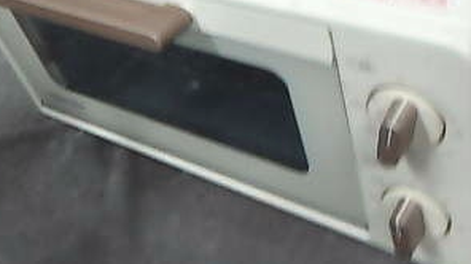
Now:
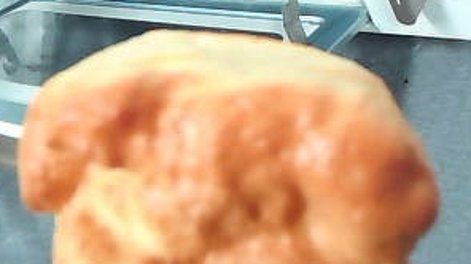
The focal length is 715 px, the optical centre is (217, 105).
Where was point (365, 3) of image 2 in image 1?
[367, 219]
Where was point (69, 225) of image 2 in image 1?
moved
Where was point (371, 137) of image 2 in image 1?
moved
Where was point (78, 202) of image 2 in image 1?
moved
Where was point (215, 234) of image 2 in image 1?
out of view
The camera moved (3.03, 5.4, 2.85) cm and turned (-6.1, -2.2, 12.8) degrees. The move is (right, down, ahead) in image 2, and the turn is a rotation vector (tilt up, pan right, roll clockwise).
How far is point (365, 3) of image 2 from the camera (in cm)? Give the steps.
Match in image 1: (367, 219)
Lens distortion: small
Corrected for the turn = (367, 219) rotated by (6.1, 2.2, -12.8) degrees = (407, 104)
Shift in y = 104 - 3 = 101 px
Pixels from centre = 104 - 105 = -1 px
Depth = (focal length * move down - pixels from centre * move ahead) / shift = (715 * 5.4 - (-1) * 2.85) / 101 = (3861 - (-2.85)) / 101 = 3863.85 / 101 = 38.3 cm
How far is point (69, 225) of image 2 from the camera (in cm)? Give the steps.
Match in image 1: it moved, so can't triangulate
Estimated depth ≈ 8.1 cm
